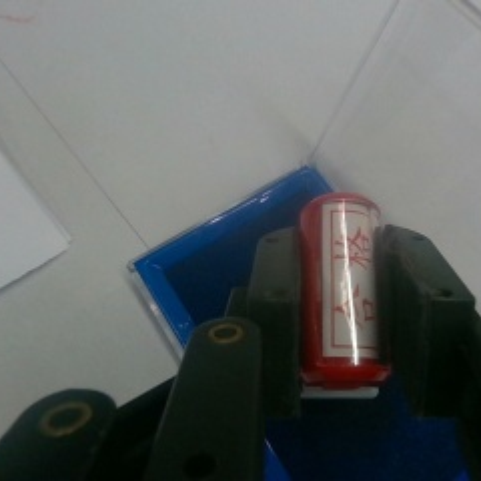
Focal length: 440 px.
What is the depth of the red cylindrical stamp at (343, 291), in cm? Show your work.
Real size ≈ 4.2 cm
Endpoints: (340, 193), (346, 387)
Apparent size = √((346 − 340)² + (387 − 193)²) = 194 px
Depth = focal length × real size ÷ apparent size = 440 × 4.2 ÷ 194 = 9.5 cm
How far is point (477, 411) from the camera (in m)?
0.07
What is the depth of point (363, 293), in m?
0.09
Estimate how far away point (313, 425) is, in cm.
14.4
